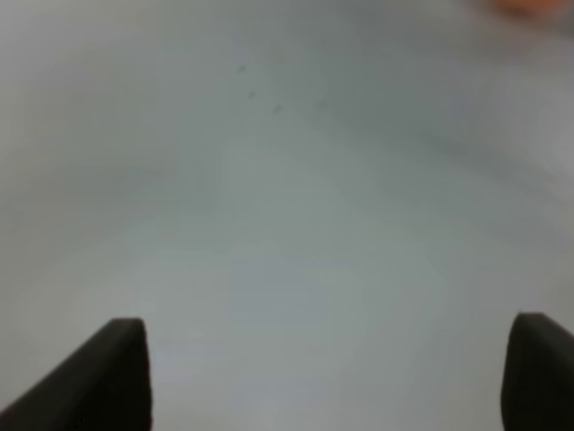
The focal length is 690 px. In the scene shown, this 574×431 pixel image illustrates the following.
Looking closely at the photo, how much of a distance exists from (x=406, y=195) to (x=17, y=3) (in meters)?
0.302

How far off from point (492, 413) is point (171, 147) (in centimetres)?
26.0

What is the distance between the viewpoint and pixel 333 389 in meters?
0.413

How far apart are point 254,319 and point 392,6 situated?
0.259m

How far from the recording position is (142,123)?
0.464 metres

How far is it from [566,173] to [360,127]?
5.88 inches

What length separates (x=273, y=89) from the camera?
0.483 metres

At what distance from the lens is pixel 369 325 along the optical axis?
1.418ft

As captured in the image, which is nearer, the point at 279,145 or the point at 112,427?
the point at 112,427

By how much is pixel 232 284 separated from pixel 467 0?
28.6 cm

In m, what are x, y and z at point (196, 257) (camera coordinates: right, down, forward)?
(-0.057, 0.026, 0.437)

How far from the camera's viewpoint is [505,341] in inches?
17.07

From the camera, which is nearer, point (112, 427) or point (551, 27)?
point (112, 427)

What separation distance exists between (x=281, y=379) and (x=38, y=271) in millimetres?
160

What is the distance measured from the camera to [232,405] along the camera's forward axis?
406mm

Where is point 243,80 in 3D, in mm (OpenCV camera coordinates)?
(-31, -95, 483)

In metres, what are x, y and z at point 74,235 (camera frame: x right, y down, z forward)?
(-0.131, 0.012, 0.434)

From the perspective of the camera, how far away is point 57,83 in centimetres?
46.9

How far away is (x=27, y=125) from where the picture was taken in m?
0.456

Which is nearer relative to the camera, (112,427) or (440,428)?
(112,427)

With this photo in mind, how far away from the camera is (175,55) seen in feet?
1.592
